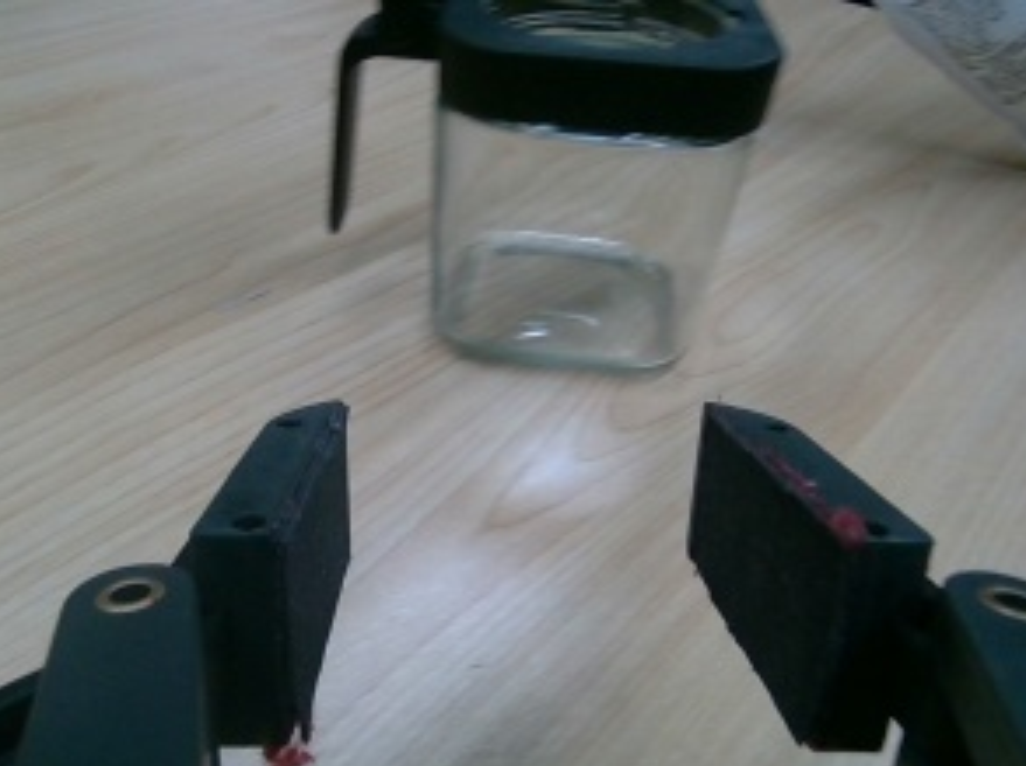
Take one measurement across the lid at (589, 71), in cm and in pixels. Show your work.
Actual span ≈ 6.7 cm
Edge pixels: (442, 71), (775, 71)
Span in the image = 775 - 442 = 333 px
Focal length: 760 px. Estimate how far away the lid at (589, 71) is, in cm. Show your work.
Distance = focal length · actual span / span in the image = 760 · 6.7 / 333 = 15.3 cm
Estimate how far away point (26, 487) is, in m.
0.171
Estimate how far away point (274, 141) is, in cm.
30.6
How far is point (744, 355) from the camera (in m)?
0.214
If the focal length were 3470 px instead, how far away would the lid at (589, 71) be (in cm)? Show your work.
Distance = focal length · actual span / span in the image = 3470 · 6.7 / 333 = 69.8 cm
